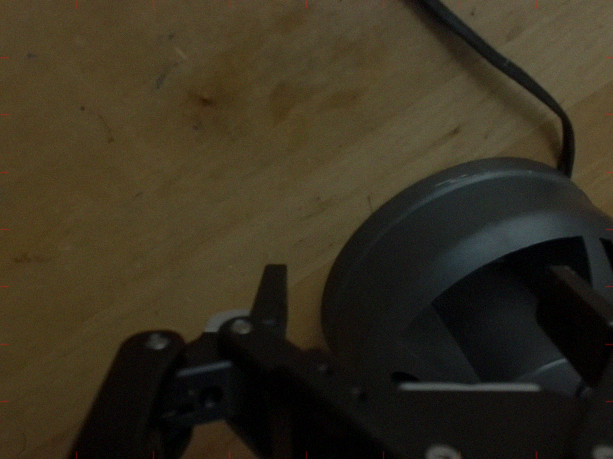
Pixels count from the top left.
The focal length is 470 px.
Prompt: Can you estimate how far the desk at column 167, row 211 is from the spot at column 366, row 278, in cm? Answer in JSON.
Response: {"result_cm": 9.7}

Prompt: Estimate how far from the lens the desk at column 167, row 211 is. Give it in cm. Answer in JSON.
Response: {"result_cm": 20.9}

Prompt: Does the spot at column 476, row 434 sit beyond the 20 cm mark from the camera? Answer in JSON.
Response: {"result": false}

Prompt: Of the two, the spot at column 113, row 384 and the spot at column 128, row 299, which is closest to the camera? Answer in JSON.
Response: {"result": "spot at column 113, row 384"}

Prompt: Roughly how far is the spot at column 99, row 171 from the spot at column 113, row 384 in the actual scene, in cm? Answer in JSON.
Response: {"result_cm": 12.0}

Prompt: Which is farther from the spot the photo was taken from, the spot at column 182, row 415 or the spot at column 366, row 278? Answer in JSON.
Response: {"result": "spot at column 366, row 278"}

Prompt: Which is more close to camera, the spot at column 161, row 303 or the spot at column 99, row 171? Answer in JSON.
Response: {"result": "spot at column 99, row 171"}

